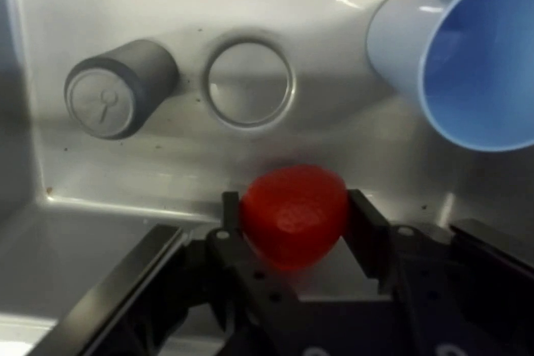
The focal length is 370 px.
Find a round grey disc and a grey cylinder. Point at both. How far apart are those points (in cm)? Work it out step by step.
Round grey disc: at (100, 98), depth ≈ 12.5 cm
Grey cylinder: at (120, 83), depth ≈ 12.2 cm
Offset in the image plane ≈ 0.9 cm
Depth offset = 12.5 - 12.2 = 0.3 cm
Straight-line distance = sqrt(offset in the image plane^2 + depth offset^2) = sqrt(0.9^2 + 0.3^2) = 0.9 cm
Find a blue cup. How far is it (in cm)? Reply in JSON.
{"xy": [464, 42], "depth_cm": 14.4}
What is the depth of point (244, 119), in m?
0.181
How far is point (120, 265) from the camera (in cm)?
10.6
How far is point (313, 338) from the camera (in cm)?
7.2
